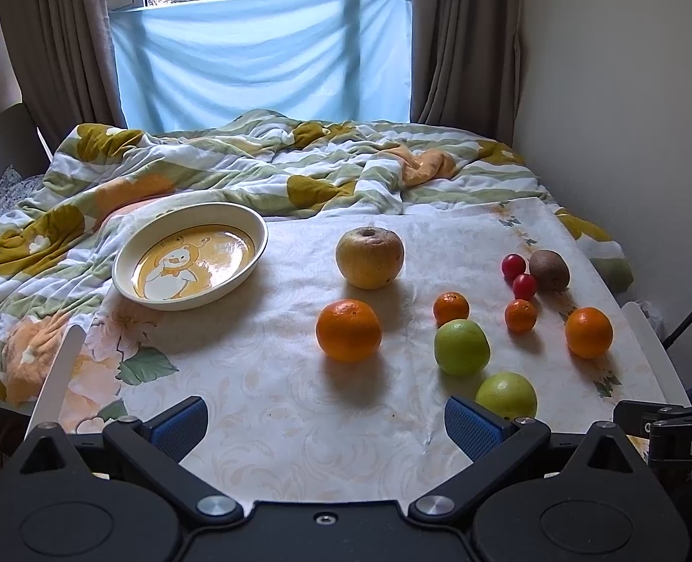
Range to the kiwi @ (549,270)? (Unit: millimetres) Return JSON.
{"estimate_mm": 382}

How far away from the viewer does the floral tablecloth @ (276,415) sit? (Unit: millimetres) Return JSON.
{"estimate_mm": 284}

which one closer to camera, the rumpled green-and-yellow quilt @ (227,167) or the yellow apple @ (369,257)? Return JSON.
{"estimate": "yellow apple"}

I'd like the distance from the camera to the point at (498,149). (Unit: millimetres) Return JSON.
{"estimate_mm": 1169}

depth from camera for the point at (48,281)
(Unit: millimetres) Return JSON.
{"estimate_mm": 674}

what is distance of the point at (57,370) to the camera
(Unit: millimetres) Return JSON.
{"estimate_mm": 268}

I'm trying to figure out if the point at (485,153) or the point at (440,300) is closer to the camera. Which? Return JSON.
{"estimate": "point at (440,300)"}

How far into the scene is the point at (152,174), counting from the camera? (Unit: millimetres) Return JSON.
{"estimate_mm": 870}

